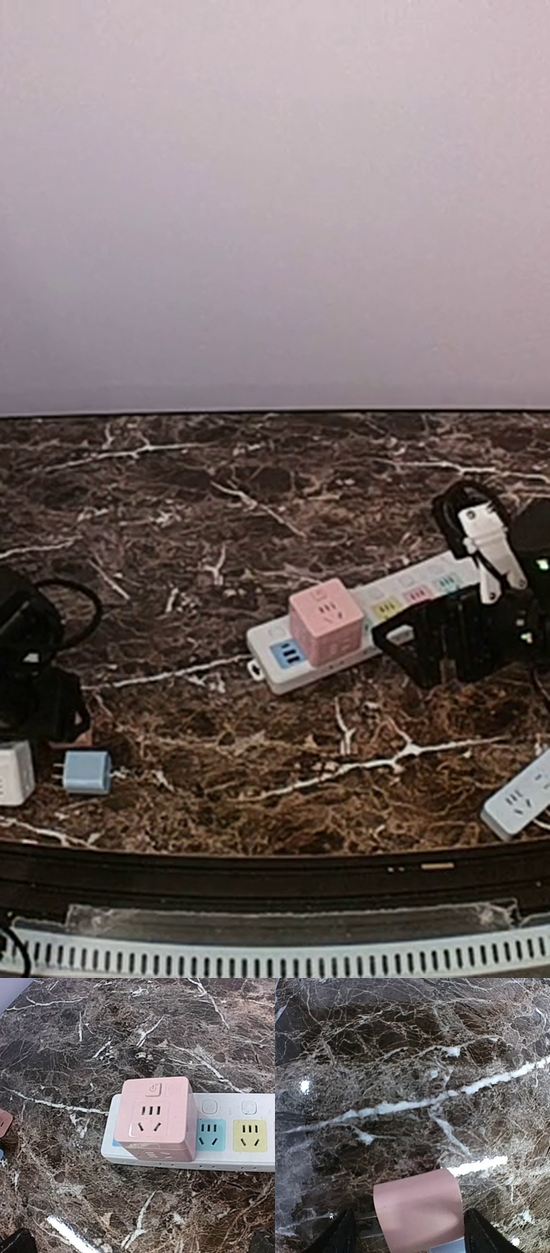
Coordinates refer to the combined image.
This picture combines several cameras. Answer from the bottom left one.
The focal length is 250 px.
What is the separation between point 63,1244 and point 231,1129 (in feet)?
0.752

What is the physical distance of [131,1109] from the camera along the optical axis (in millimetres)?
211

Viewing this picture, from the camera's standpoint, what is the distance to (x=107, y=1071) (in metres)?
0.361

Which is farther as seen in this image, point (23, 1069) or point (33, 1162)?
point (23, 1069)

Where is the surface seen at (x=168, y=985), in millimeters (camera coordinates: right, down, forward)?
(55, -234, 414)

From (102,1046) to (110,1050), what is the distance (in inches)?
0.71

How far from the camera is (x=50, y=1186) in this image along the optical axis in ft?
1.004

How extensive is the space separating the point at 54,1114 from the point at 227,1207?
264 mm

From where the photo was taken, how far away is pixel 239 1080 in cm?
29.1

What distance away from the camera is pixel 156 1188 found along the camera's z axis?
0.265 meters

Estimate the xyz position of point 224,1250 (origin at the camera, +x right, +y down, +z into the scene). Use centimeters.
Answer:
(8.5, 13.2, 21.4)

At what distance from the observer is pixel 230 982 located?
0.375m

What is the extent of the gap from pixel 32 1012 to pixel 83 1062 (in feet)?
0.860

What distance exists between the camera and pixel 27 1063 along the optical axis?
437 millimetres

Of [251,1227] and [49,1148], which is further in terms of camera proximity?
[49,1148]

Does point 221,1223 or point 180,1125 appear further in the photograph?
point 221,1223

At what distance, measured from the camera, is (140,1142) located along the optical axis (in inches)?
7.77

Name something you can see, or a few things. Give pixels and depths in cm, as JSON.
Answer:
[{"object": "power strip", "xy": [267, 1135], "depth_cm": 22.2}]
